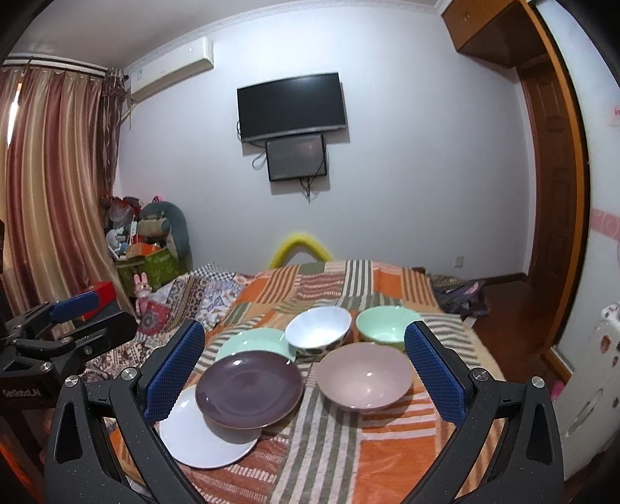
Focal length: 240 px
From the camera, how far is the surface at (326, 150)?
1.53m.
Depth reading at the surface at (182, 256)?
Approximately 1.71m.
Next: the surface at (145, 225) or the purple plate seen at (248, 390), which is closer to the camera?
The closer one is the purple plate seen at (248, 390).
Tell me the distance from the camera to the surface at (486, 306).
Its depth is about 1.31m.
